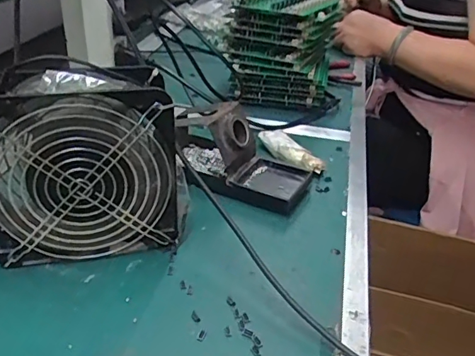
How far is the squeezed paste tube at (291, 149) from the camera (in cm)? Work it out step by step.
Edge pixels: (262, 130), (319, 174)
Real size ≈ 8.5 cm
Size in the image = √((319 - 262)² + (174 - 130)²) = 72 px
Focal length ≈ 490 px
Distance from the camera = focal length · real size / size in the image = 490 · 8.5 / 72 = 57.8 cm
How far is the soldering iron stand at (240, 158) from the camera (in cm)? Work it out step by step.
Edge pixels: (178, 110), (289, 215)
Real size ≈ 16.4 cm
Size in the image = √((289 - 178)² + (215 - 110)²) = 153 px
Distance from the camera = focal length · real size / size in the image = 490 · 16.4 / 153 = 52.5 cm
